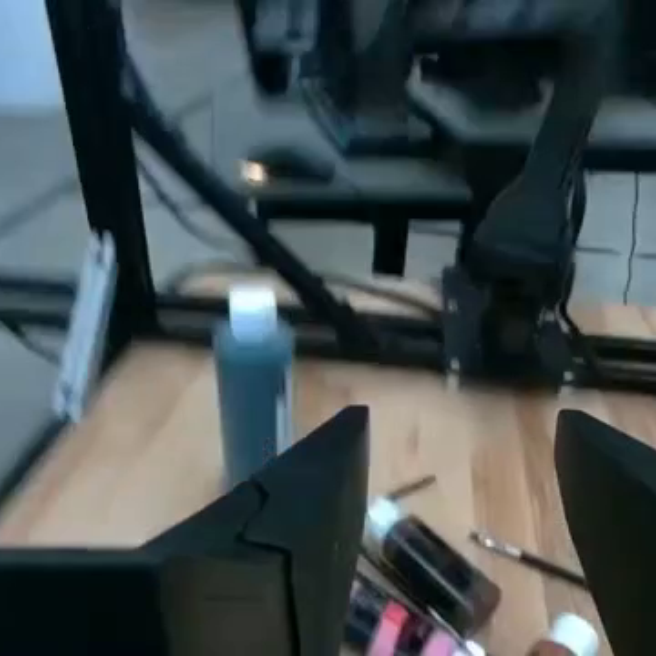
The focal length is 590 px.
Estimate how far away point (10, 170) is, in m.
3.007
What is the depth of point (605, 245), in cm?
299.9
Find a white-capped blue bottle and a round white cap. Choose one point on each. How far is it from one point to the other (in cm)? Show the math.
White-capped blue bottle: pixel (252, 338), depth ≈ 34.8 cm
Round white cap: pixel (252, 297), depth ≈ 35.1 cm
Offset across the image ≈ 2.4 cm
Depth offset = 35.1 − 34.8 = 0.3 cm
Distance = √(offset across the image² + depth offset²) = √(2.4² + 0.3²) = 2.4 cm
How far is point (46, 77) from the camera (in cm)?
364.3
